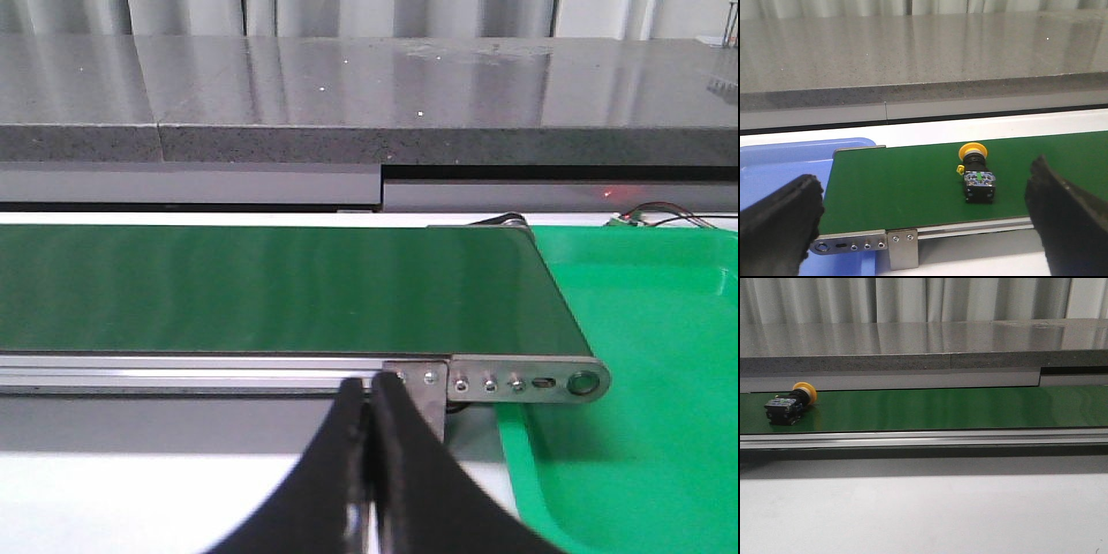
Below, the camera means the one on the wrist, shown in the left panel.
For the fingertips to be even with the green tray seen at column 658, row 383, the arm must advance 218 mm.
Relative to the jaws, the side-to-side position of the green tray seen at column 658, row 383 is 187 mm right.
